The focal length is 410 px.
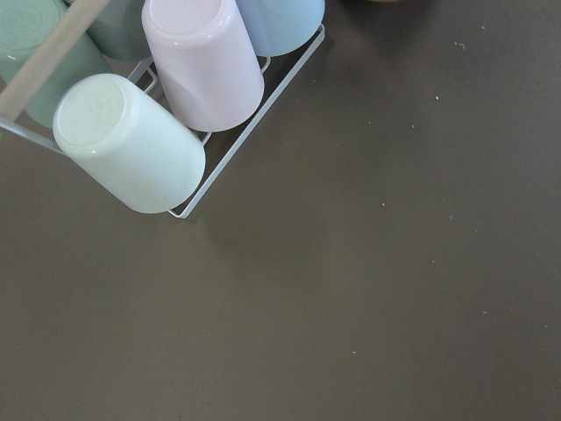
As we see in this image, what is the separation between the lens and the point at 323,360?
1.200ft

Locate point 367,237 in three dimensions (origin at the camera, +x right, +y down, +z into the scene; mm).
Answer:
(79, 22, 373)

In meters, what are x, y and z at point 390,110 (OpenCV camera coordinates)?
(0.103, -0.096, 0.384)

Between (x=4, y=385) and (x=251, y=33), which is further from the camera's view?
(x=4, y=385)

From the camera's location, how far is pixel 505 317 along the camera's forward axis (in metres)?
0.351

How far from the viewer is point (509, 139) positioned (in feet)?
1.205

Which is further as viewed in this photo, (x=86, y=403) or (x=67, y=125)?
(x=86, y=403)

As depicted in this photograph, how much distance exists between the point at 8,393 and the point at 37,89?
322 millimetres

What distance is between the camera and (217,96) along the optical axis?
27.9 cm

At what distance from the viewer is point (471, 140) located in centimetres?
37.1

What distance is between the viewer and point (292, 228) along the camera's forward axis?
383 millimetres

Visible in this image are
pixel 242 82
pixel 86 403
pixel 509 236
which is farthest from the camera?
pixel 86 403

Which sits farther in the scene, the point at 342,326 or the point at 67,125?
the point at 342,326

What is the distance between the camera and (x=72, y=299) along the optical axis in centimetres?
40.2

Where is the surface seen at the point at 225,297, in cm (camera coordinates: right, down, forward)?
(-5.2, 8.0, 38.3)

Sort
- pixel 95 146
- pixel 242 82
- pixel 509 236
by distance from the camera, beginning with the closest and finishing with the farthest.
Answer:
1. pixel 95 146
2. pixel 242 82
3. pixel 509 236

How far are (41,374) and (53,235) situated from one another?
0.448 ft

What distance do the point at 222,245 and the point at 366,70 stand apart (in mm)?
217

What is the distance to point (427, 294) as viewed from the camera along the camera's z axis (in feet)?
1.185

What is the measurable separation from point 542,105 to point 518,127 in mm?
29

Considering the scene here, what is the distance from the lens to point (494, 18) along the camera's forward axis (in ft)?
1.250

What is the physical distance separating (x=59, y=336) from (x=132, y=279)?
0.305ft

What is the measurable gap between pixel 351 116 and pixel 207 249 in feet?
0.614
